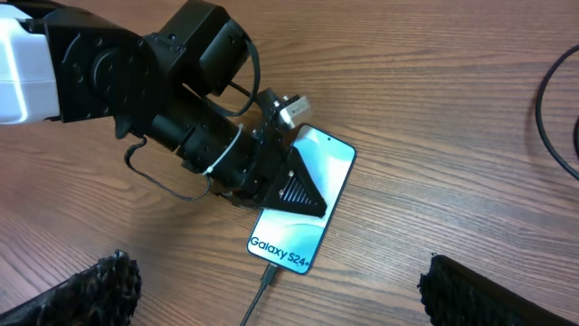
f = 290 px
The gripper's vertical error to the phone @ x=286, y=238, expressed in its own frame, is 6 inches down.
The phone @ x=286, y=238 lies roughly 10 inches from the fingertips.
